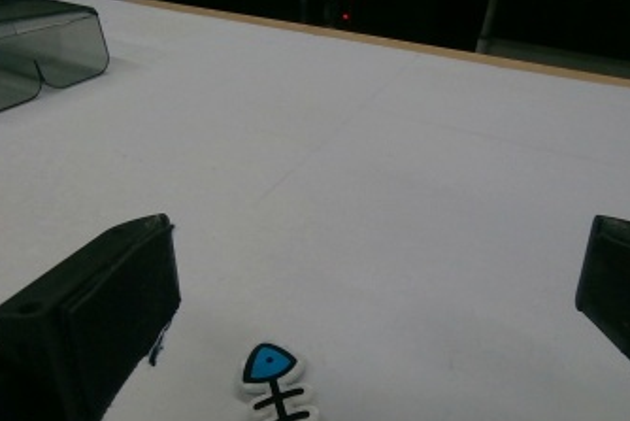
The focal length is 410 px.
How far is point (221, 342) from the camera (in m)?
0.15
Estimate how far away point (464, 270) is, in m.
0.18
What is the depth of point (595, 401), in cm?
13.4
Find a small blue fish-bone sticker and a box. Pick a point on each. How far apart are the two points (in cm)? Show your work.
Small blue fish-bone sticker: pixel (276, 393), depth ≈ 12.5 cm
Box: pixel (19, 46), depth ≈ 26.8 cm
Gap across the image ≈ 25.4 cm
Depth gap = 26.8 − 12.5 = 14.3 cm
Distance = √(gap across the image² + depth gap²) = √(25.4² + 14.3²) = 29.1 cm
